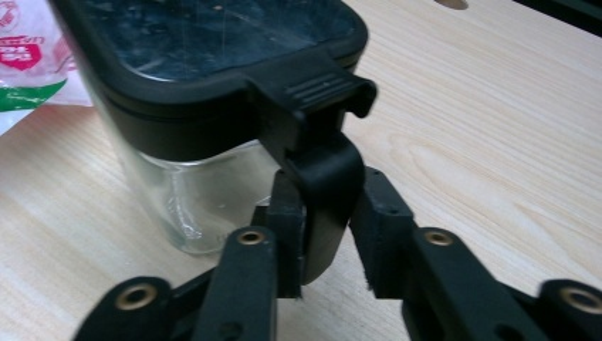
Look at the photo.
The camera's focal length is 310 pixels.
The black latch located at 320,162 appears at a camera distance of 3 in.
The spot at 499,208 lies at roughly 7 in from the camera.
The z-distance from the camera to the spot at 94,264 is 5 in.
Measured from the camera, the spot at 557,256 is 6 in away.
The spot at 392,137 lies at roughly 8 in from the camera.
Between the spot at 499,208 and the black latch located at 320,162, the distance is 6 in.
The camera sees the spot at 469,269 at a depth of 2 in.
